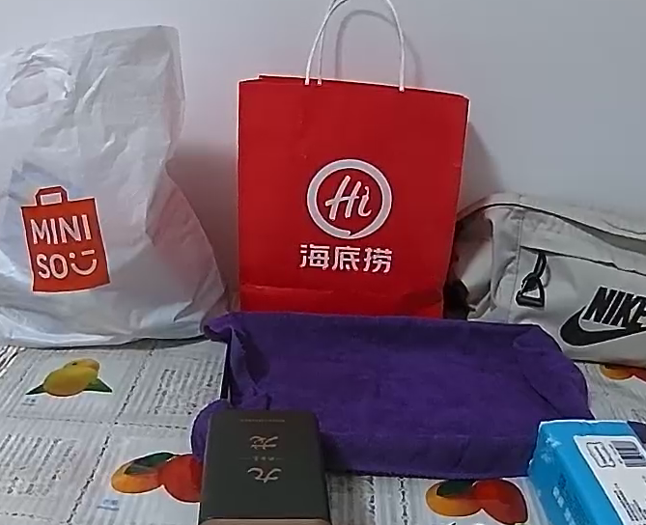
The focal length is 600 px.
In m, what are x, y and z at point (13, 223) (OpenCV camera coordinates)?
(-0.303, -0.055, 0.536)

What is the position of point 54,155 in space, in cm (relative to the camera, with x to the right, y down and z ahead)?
(-23.9, -10.9, 50.0)

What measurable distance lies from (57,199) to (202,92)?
24.3 cm

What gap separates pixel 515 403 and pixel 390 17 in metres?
0.458

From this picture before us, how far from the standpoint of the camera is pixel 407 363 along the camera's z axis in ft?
1.980

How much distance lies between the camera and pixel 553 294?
2.073 feet

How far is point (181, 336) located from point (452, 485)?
32.3 centimetres

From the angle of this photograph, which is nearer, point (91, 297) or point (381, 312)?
point (91, 297)

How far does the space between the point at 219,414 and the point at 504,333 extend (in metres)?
0.353

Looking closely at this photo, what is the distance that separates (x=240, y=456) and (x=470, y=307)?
0.414m

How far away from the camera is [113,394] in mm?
522

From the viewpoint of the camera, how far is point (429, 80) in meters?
0.692

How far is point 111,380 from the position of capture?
540 millimetres

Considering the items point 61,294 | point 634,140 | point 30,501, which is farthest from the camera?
point 634,140

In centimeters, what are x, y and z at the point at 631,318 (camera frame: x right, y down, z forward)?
(35.9, 4.8, 62.9)

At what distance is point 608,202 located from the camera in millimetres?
748

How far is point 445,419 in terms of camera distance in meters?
0.515

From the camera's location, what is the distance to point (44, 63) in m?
0.476

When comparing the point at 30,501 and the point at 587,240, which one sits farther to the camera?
the point at 587,240

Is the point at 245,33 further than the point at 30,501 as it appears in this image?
Yes

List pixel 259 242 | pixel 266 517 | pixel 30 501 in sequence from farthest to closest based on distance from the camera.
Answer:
pixel 259 242
pixel 30 501
pixel 266 517

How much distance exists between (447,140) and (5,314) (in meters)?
0.498

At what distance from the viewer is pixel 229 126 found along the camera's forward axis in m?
0.698
